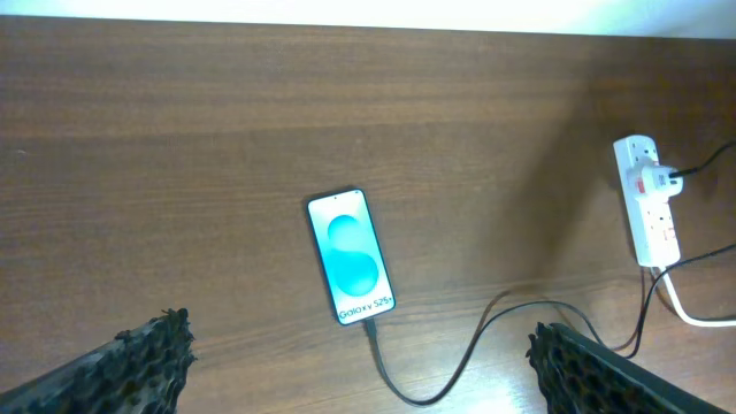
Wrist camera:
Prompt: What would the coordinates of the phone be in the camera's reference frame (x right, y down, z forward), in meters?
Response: (-0.014, 0.083, 0.462)

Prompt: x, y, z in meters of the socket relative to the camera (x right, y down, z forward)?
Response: (0.428, -0.095, 0.593)

